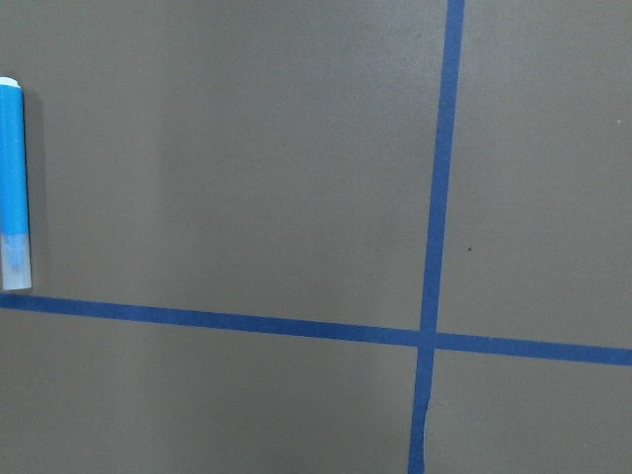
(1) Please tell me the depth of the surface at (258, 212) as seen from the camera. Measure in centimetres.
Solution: 28.5 centimetres
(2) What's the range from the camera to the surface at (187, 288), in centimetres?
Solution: 28.9 centimetres
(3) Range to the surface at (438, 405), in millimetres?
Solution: 279 millimetres
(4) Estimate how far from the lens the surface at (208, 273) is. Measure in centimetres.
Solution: 28.8 centimetres
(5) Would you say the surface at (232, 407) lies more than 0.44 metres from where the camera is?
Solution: no
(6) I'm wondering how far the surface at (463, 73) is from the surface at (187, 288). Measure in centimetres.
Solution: 21.7 centimetres
